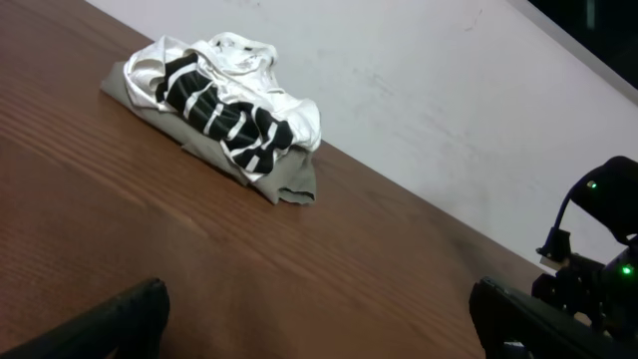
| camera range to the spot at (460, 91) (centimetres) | 57 |
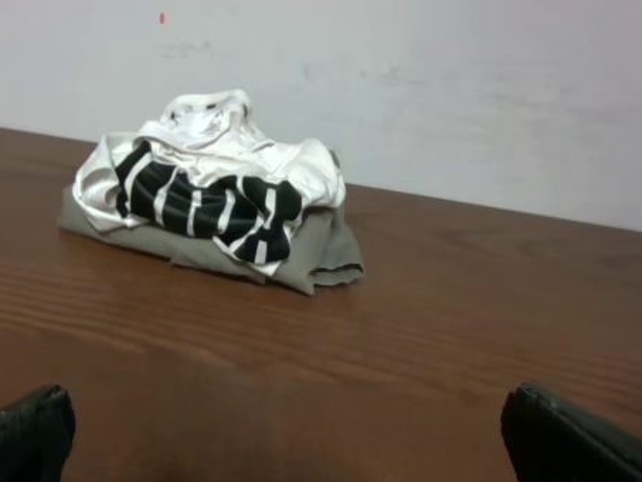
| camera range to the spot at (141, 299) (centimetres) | 35 |
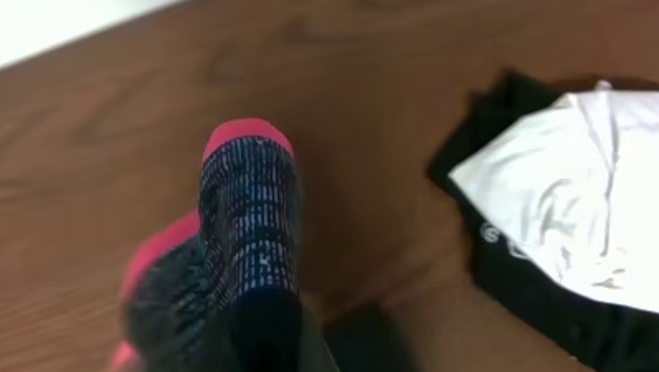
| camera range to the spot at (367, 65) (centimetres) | 52 |
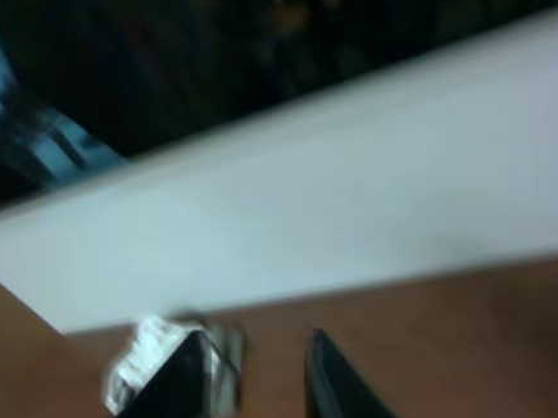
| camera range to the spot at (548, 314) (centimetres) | 64 |
